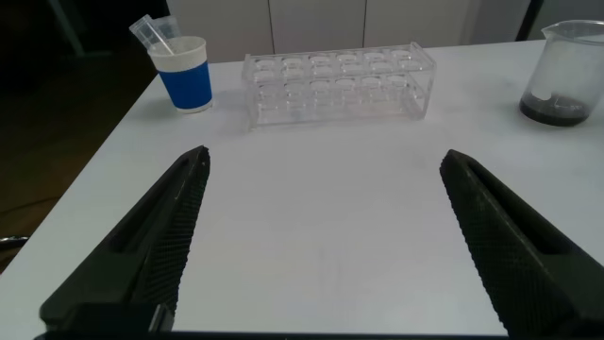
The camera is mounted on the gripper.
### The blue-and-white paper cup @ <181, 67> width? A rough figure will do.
0.06 meters

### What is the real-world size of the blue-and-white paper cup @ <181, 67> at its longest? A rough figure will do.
0.10 meters

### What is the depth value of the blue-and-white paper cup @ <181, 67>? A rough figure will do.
0.40 meters

